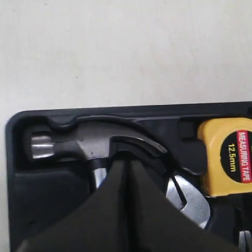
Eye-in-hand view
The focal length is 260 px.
The yellow tape measure @ (236, 154) is how far from the toolbox @ (16, 158) in meters? Just the number.
0.169
Can you estimate how far the point at (53, 62) is from the point at (76, 22) in meters? Just the number.
0.040
How much farther than the toolbox @ (16, 158) is the point at (53, 62) from the camera in meters? Just the number.
0.029
